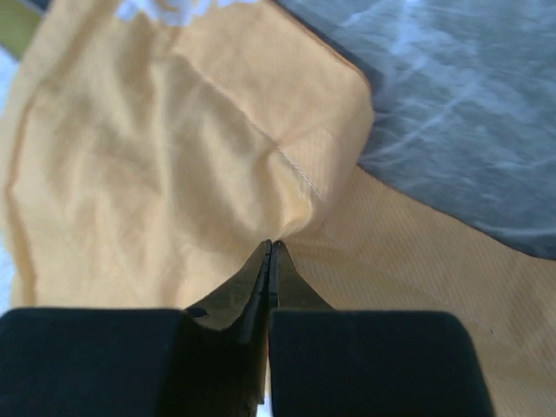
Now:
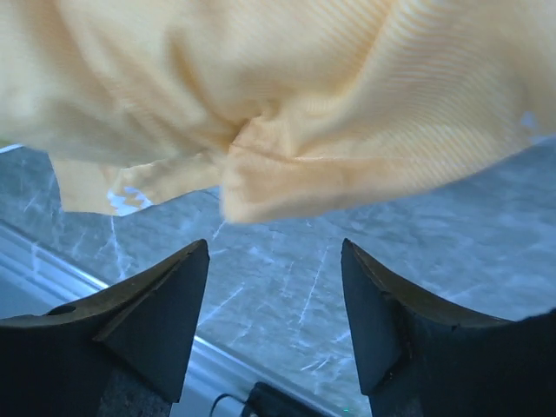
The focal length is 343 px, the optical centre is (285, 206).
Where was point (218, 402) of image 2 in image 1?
out of view
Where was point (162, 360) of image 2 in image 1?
on the gripper
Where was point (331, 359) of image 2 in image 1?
out of view
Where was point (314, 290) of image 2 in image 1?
out of view
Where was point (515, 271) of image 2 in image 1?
out of view
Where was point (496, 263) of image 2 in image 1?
out of view
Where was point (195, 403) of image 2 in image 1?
out of view
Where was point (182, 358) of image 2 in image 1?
on the gripper
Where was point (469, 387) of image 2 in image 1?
on the gripper
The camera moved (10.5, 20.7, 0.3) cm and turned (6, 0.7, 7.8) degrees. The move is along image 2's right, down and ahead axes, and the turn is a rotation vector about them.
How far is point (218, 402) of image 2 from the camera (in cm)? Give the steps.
In image 1: out of view, so can't triangulate
Estimated depth ≈ 40.0 cm
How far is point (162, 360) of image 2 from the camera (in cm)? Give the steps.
In image 1: it moves with the camera, so can't triangulate
Estimated depth ≈ 9.6 cm
